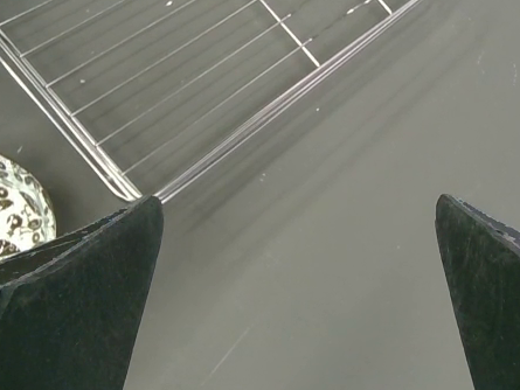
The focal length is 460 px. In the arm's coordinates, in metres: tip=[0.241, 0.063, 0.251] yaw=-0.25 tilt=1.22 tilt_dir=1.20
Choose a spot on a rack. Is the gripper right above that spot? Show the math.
Rack: at (206, 1)
Spot straight below the gripper: (204, 263)
Gap right in the picture ≈ -0.019 m
Gap up in the picture ≈ 0.239 m
Picture right, in the arm's axes = (cos(yaw), sin(yaw)) = (cos(-0.25), sin(-0.25)) = (0.969, -0.247)
Picture up, in the arm's axes = (-sin(yaw), cos(yaw)) = (0.247, 0.969)
Move = gap right × picture right + gap up × picture up = -0.019 × (0.969, -0.247) + 0.239 × (0.247, 0.969) = (0.041, 0.236) m
New position = tip + move = (0.241, 0.063) + (0.041, 0.236) = (0.282, 0.299) m
Distance to move = √(0.041² + 0.236²) = 0.240 m
Lined up (within 0.02 m)? 0.240 ≥ 0.02, so no
